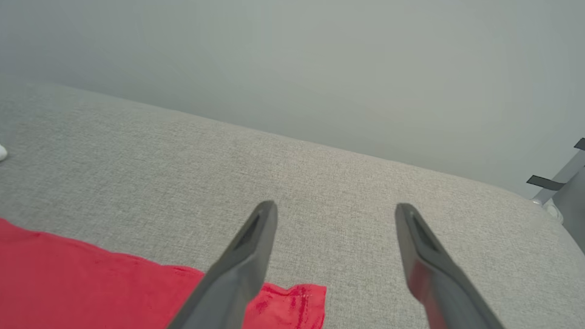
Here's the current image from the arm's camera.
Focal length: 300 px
In camera coordinates, the spot at column 425, row 137 has a depth of 479 mm.
The range from the camera to the spot at column 239, row 144 is 312 mm.
Along the camera's viewing axis, the spot at column 332, row 269 is 211 mm out.
A string stretched from the spot at column 332, row 269 to the spot at column 218, row 56 would measure 399 mm.
Looking at the spot at column 218, row 56 and the spot at column 38, row 286, what sits nearer the lens is the spot at column 38, row 286.
Looking through the camera, the spot at column 343, row 10 is about 401 mm away.
The distance between the lens and the spot at column 446, row 191 is 307 mm.
